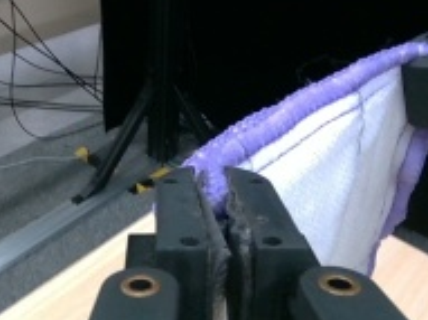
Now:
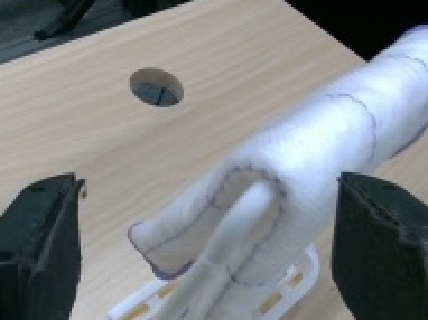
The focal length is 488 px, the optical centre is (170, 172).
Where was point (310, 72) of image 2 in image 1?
hidden
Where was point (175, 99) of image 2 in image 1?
hidden
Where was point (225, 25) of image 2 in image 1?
hidden
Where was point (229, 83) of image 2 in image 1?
hidden
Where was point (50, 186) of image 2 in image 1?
on the gripper
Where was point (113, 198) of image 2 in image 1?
out of view
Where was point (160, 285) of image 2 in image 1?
out of view
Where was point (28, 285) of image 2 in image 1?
on the gripper
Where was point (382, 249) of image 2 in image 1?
on the gripper
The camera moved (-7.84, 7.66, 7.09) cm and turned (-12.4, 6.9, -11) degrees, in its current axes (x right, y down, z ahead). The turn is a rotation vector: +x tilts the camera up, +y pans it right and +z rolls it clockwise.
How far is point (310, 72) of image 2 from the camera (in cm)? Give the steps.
Same point in image 1: hidden, so can't triangulate
Depth by eye ≈ 50.7 cm
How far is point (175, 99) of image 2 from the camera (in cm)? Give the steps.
Same point in image 1: hidden, so can't triangulate
Depth by eye ≈ 43.8 cm
